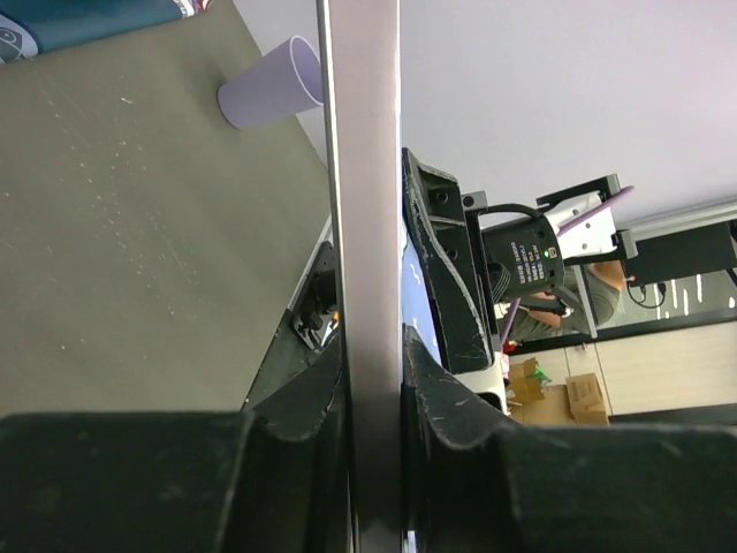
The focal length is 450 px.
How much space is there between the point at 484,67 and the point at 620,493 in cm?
80.7

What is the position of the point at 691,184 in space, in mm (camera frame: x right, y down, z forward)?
(602, -175, 844)

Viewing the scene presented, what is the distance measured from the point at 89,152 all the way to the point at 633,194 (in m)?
0.899

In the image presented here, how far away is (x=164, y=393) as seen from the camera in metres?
0.420

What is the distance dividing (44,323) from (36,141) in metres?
0.150

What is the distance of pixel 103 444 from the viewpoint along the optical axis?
33mm

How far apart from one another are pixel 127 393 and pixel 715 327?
13.901 feet

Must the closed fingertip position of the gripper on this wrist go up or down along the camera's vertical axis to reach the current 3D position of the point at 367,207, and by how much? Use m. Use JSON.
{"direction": "up", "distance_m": 0.032}

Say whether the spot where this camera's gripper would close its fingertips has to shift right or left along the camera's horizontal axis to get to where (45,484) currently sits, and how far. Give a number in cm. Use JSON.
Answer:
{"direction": "left", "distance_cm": 2.4}

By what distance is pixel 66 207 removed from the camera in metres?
0.373

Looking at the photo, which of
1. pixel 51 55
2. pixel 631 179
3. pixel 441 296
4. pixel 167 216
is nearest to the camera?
pixel 441 296

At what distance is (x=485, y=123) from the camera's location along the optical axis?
802 mm

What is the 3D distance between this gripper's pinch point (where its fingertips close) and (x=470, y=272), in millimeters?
103

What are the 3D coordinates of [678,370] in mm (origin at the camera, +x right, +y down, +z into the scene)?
(2340, 716, 3421)

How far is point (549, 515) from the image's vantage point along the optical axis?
3.0 cm

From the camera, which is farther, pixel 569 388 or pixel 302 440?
pixel 569 388

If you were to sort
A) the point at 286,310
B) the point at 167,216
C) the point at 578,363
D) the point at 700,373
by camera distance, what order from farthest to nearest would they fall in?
the point at 578,363 → the point at 700,373 → the point at 286,310 → the point at 167,216

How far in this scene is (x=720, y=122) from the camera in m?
0.756

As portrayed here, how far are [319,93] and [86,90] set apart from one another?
27.5cm

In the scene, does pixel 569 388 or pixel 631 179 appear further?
pixel 569 388

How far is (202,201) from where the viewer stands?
524mm

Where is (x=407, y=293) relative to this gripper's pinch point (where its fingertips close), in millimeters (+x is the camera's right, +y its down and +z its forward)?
(13, -12, 44)

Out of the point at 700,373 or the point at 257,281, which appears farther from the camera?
the point at 700,373

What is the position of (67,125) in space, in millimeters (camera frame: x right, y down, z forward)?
(-270, -134, 391)

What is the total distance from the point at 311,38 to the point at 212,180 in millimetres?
358

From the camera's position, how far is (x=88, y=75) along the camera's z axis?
0.419 m

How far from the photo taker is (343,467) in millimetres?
85
